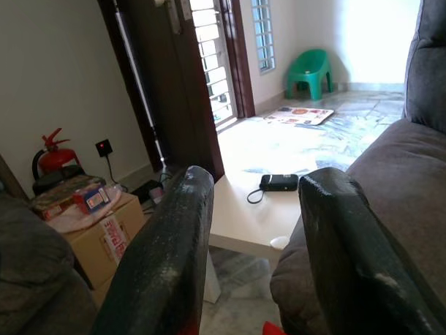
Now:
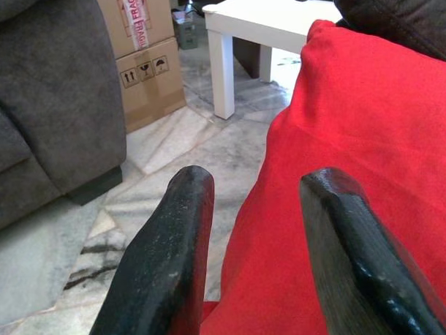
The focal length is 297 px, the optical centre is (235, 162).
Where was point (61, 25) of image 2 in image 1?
[50, 320]
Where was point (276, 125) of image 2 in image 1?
out of view
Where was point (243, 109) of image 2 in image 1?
[228, 285]
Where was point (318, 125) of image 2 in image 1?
out of view
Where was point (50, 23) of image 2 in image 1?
[41, 323]
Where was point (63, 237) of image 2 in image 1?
out of view
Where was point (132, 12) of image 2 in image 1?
[113, 240]
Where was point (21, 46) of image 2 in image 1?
out of view
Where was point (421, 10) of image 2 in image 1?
out of view
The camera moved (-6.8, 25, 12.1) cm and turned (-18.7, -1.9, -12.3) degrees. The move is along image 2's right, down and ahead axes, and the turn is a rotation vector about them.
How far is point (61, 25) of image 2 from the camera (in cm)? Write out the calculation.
Match in image 1: (50, 320)
Lens distortion: small
With the camera's turn undone = (50, 320) rotated by (18.7, 1.9, 12.3) degrees = (62, 174)
Shift in y = 174 - 25 = 149 px
Pixels from centre = 174 - 162 = 12 px
Depth = (focal length * move down - pixels from centre * move ahead) / shift = (297 * 25 - 12 * 12.1) / 149 = (7425 - 145.2) / 149 = 7279.8 / 149 = 48.9 cm
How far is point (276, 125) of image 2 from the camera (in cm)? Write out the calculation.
Match in image 1: out of view, so can't triangulate
Estimated depth ~ 32.4 cm
